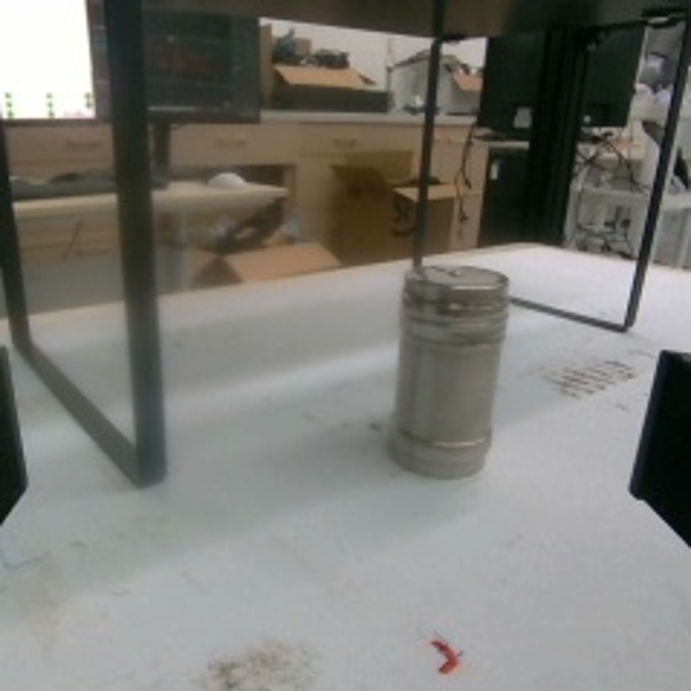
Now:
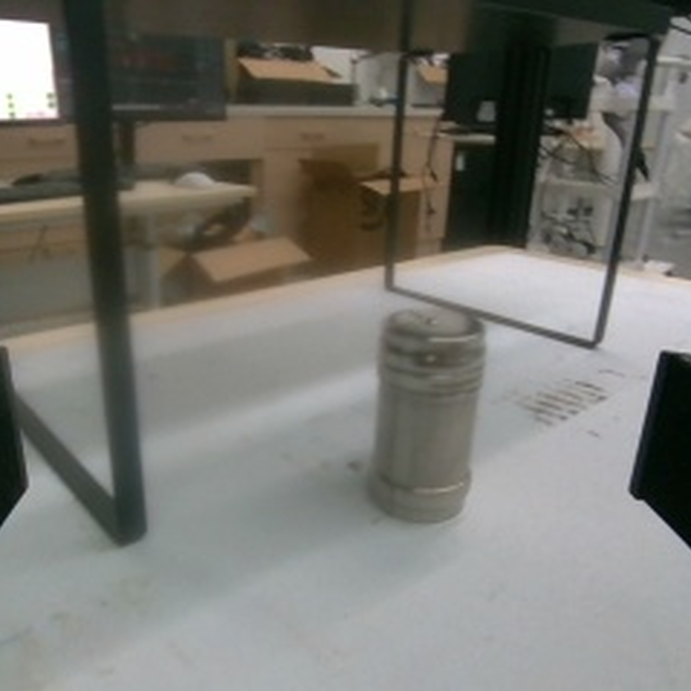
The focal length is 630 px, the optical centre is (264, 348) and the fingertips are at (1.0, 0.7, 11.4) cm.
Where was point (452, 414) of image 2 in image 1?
[473, 367]
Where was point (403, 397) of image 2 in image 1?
[424, 348]
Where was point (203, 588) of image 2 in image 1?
[220, 527]
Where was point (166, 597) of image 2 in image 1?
[183, 533]
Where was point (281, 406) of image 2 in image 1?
[304, 374]
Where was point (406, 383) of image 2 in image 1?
[427, 333]
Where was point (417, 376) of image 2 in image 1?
[439, 325]
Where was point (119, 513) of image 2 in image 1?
[140, 460]
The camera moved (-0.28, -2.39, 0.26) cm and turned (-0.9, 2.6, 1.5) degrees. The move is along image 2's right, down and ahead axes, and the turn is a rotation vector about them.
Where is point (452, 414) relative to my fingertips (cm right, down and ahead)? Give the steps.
Match in image 1: (473, 367)
Lens distortion: small
Corrected for the turn = (473, 367) rotated by (0.9, -2.6, -1.5) degrees = (442, 352)
Disparity in y = 352 - 414 = -62 px
Pixels from centre = 352 - 348 = 4 px
Depth = (focal length * move down - pixels from centre * move ahead) / disparity = (630 * (-2.39) - 4 * 0.26) / (-62) = (-1505.7 - 1.04) / (-62) = -1506.74 / (-62) = 24.3 cm
Right of the camera = (x - centre x) * depth / focal length = (452 - 264) * 24.3 / 630 = 7.3 cm
Down from the camera = (y - centre y) * depth / focal length = (414 - 348) * 24.3 / 630 = 2.5 cm
Offset = (right, down, depth) - fingertips = (7.3, 2.5, 24.3) - (1.0, 0.7, 11.4) = (6.3, 1.8, 12.9) cm
Between the fingers? no
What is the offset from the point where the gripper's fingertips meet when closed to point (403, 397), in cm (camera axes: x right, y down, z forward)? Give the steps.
Match in image 1: (424, 348)
Lens distortion: small
Corrected for the turn = (424, 348) rotated by (0.9, -2.6, -1.5) degrees = (394, 334)
Disparity in y = 334 - 397 = -63 px
Pixels from centre = 334 - 348 = -14 px
Depth = (focal length * move down - pixels from centre * move ahead) / disparity = (630 * (-2.39) - (-14) * 0.26) / (-63) = (-1505.7 - (-3.64)) / (-63) = -1502.06 / (-63) = 23.8 cm
Right of the camera = (x - centre x) * depth / focal length = (403 - 264) * 23.8 / 630 = 5.3 cm
Down from the camera = (y - centre y) * depth / focal length = (397 - 348) * 23.8 / 630 = 1.9 cm
Offset = (right, down, depth) - fingertips = (5.3, 1.9, 23.8) - (1.0, 0.7, 11.4) = (4.3, 1.2, 12.4) cm
Between the fingers? no
